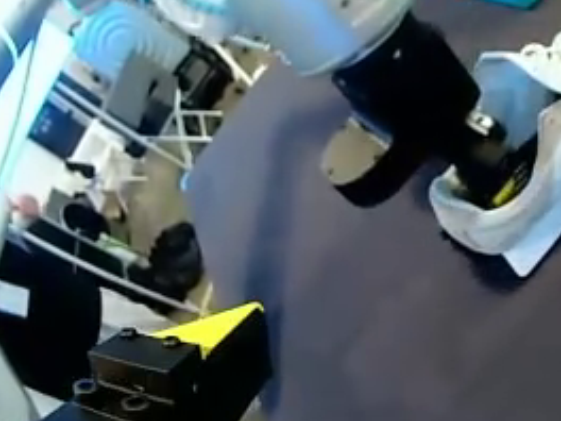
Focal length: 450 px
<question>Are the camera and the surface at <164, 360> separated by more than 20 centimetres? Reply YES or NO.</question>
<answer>NO</answer>
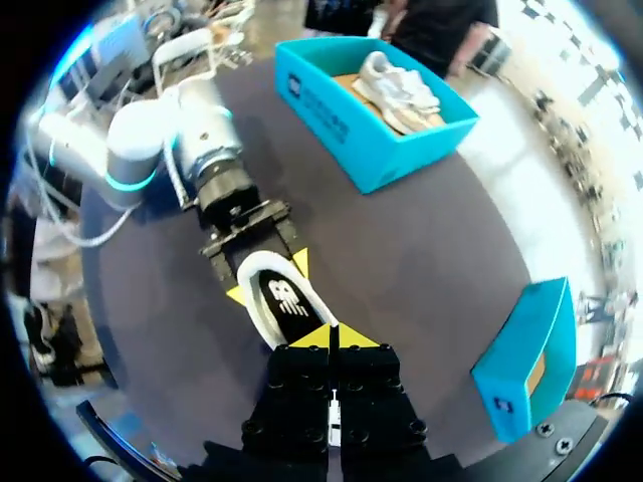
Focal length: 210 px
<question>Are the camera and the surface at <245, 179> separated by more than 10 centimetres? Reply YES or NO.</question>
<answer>YES</answer>
